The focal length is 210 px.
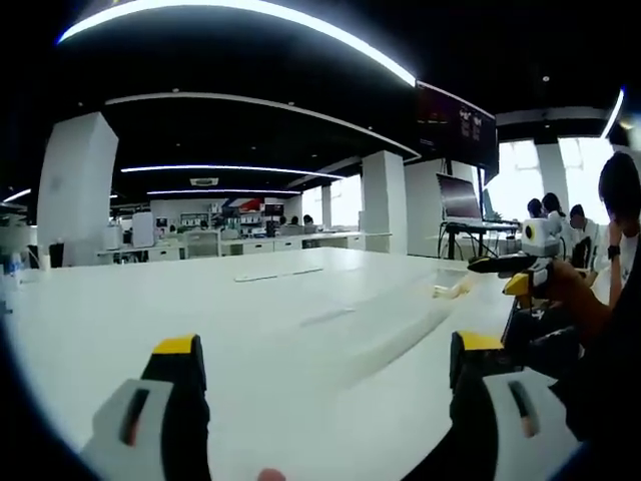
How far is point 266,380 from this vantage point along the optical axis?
6.58 inches

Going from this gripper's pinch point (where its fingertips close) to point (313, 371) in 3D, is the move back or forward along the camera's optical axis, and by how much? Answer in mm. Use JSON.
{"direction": "forward", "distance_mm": 61}

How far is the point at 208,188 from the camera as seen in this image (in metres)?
5.215

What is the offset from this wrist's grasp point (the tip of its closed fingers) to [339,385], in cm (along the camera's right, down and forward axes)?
(1.5, 8.5, 3.8)

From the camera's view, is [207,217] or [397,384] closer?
[397,384]

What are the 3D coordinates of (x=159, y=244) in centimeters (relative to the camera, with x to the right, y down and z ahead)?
(-191.2, 5.2, 188.2)

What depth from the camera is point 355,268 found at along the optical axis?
706 millimetres

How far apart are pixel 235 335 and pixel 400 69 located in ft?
8.115

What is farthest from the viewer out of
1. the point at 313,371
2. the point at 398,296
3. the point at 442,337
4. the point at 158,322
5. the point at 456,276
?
the point at 456,276

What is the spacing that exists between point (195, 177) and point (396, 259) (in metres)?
5.935

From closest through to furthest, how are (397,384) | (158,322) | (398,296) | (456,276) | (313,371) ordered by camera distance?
1. (397,384)
2. (313,371)
3. (158,322)
4. (398,296)
5. (456,276)

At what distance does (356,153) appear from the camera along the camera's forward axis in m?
4.825

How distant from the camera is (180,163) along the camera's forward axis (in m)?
3.752

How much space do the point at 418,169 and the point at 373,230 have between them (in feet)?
6.766

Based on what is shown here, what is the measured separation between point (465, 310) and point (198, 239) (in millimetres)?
2436

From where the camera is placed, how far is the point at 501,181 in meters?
3.204

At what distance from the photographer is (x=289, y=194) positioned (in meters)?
5.857

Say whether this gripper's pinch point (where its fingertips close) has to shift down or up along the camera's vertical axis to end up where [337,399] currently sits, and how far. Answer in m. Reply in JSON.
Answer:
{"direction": "down", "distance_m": 0.086}

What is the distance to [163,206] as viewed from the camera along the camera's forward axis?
4781 millimetres

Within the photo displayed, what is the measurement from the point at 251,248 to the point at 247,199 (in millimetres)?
3927

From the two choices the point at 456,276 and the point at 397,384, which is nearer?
the point at 397,384

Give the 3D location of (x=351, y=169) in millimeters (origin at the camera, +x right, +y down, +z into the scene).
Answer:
(683, -1890, 5511)

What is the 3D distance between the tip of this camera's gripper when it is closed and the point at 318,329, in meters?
0.176

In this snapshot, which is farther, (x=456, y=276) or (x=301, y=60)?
(x=301, y=60)

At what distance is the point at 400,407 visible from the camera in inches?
4.84

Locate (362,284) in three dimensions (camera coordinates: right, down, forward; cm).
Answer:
(9.0, 11.1, 51.3)

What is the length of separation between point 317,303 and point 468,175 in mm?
4906
